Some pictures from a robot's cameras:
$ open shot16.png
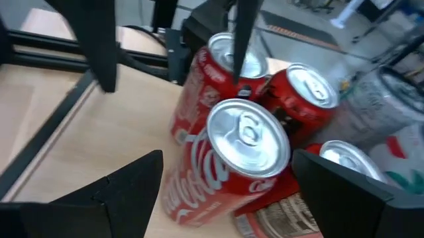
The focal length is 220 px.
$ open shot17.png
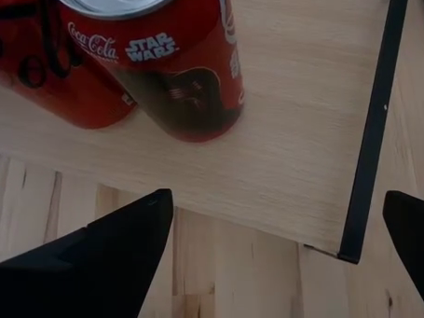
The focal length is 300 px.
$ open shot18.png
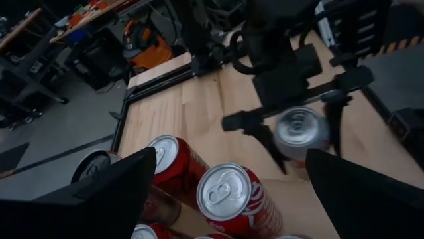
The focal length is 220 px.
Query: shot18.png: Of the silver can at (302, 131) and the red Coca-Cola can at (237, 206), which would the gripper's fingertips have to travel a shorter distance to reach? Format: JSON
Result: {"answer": "red Coca-Cola can"}
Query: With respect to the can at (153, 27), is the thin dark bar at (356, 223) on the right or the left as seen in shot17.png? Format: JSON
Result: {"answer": "right"}
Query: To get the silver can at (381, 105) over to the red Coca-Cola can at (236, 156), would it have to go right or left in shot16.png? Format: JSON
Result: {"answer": "left"}
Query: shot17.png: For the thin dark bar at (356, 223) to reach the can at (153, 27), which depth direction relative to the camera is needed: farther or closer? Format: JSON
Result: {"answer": "closer"}
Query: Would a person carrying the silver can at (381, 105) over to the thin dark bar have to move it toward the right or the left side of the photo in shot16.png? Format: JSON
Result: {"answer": "left"}
